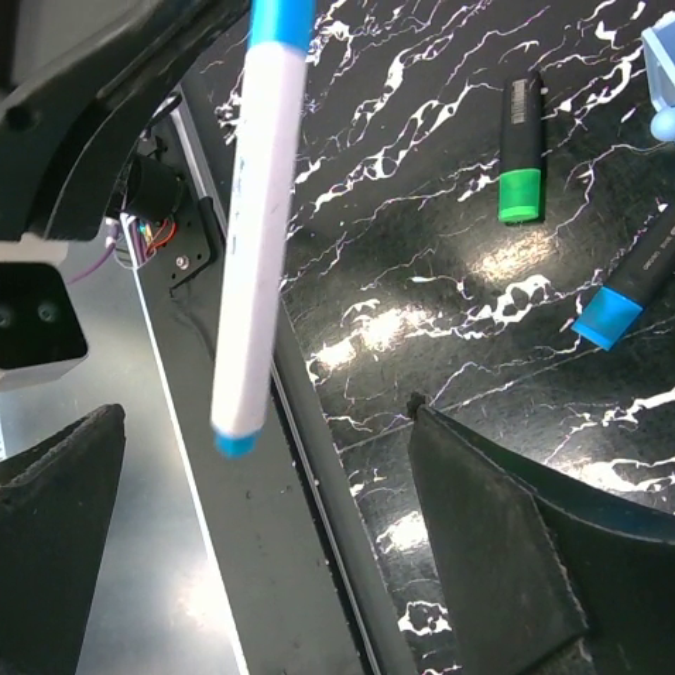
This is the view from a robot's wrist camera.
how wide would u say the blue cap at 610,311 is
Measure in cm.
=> 2.6
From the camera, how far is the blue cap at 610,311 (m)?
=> 0.339
